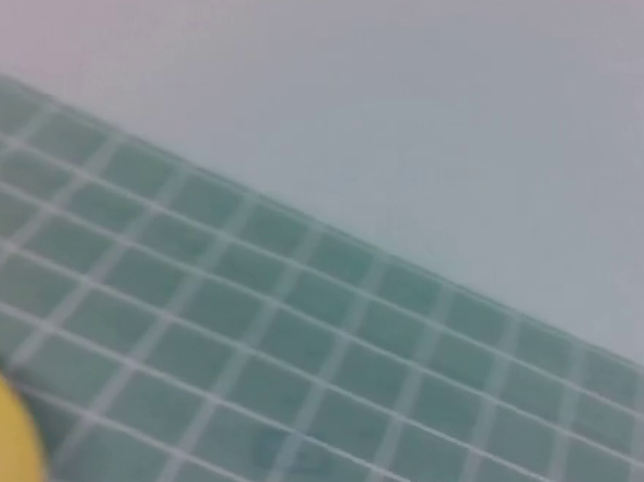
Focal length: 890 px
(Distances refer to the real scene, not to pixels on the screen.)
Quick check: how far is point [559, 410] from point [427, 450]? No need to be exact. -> 103 millimeters
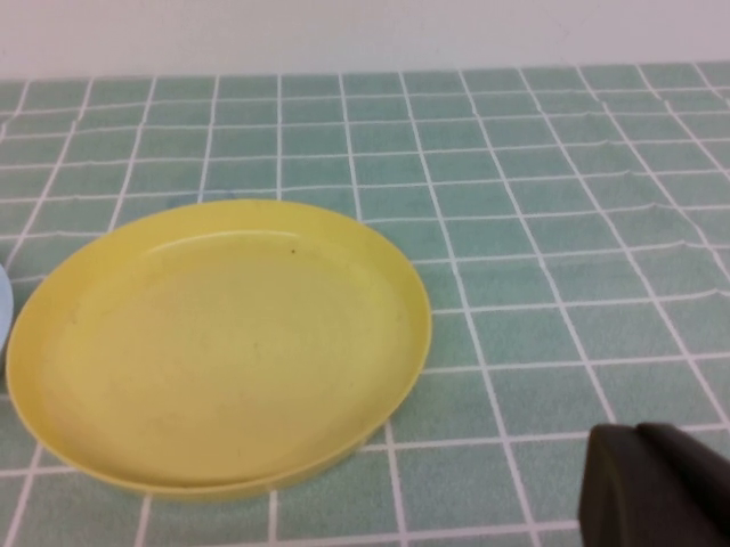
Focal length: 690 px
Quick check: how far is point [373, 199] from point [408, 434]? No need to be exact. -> 183 millimeters
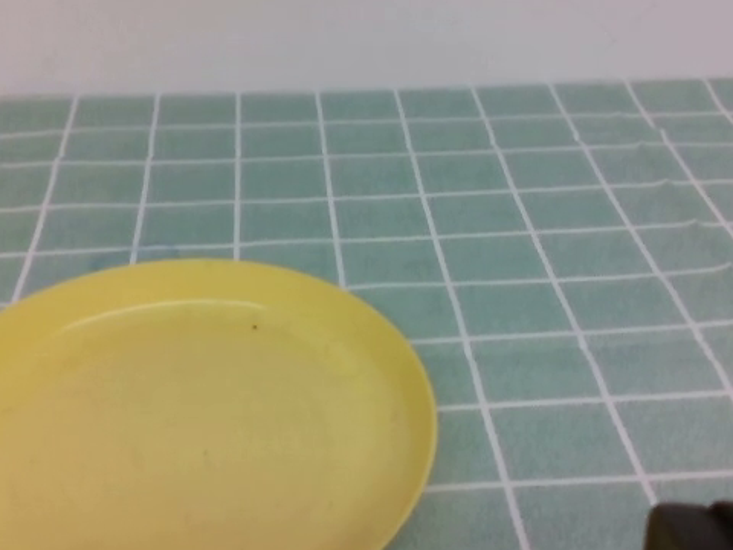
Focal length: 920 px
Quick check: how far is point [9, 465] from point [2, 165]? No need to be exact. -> 233 millimeters
